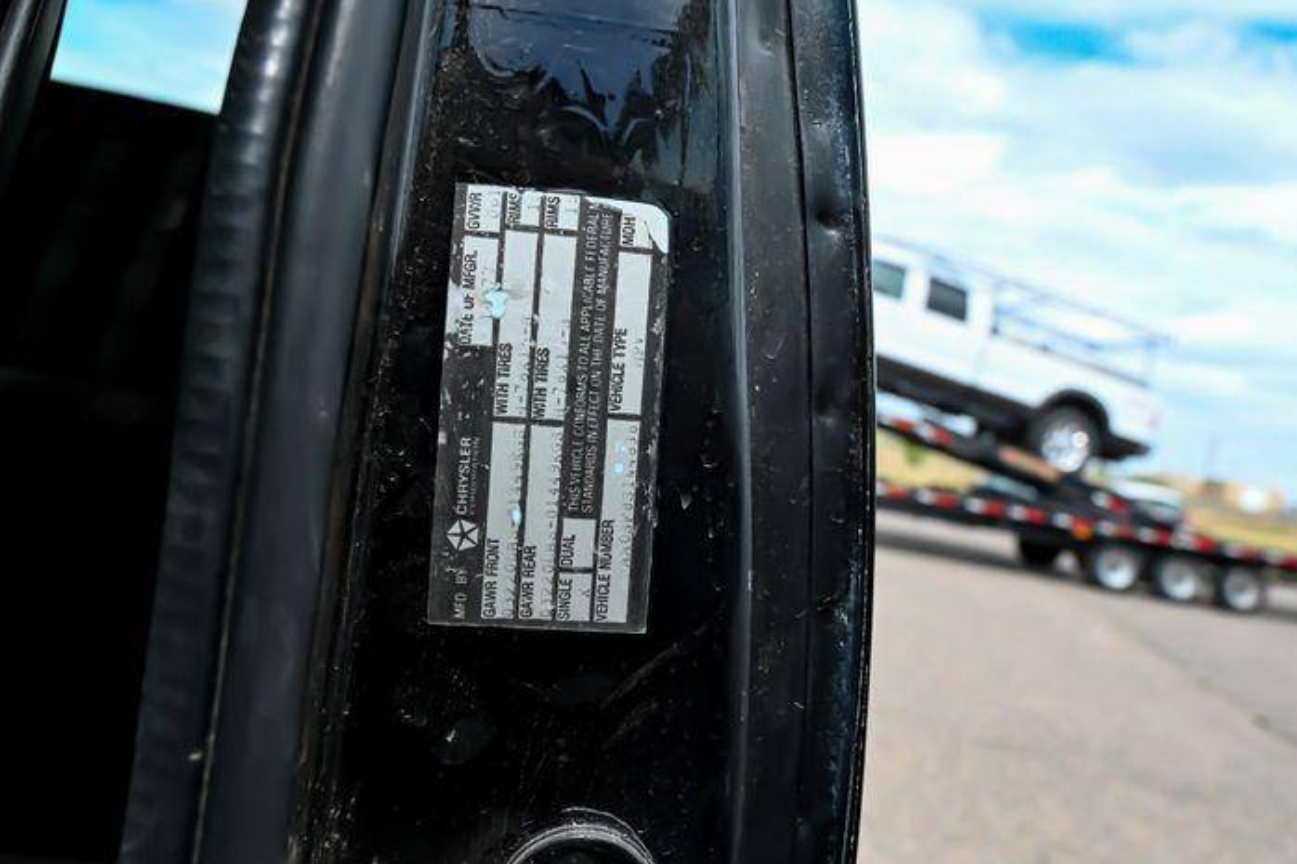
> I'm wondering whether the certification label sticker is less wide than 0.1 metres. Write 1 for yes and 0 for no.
1
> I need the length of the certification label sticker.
0.100 metres
